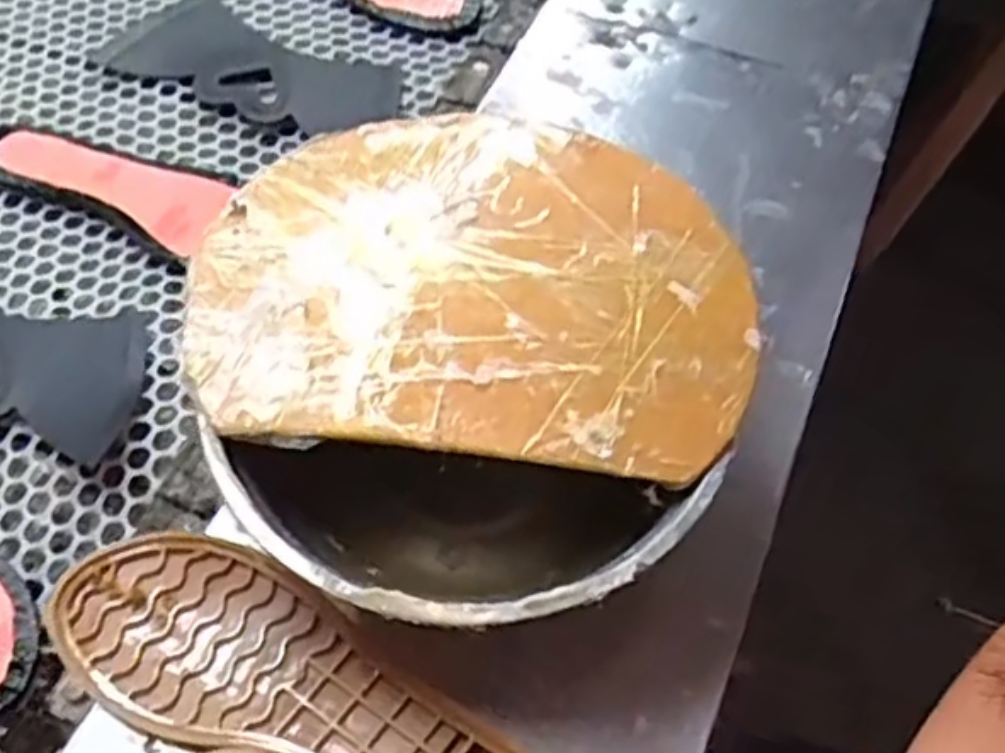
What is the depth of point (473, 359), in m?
0.405
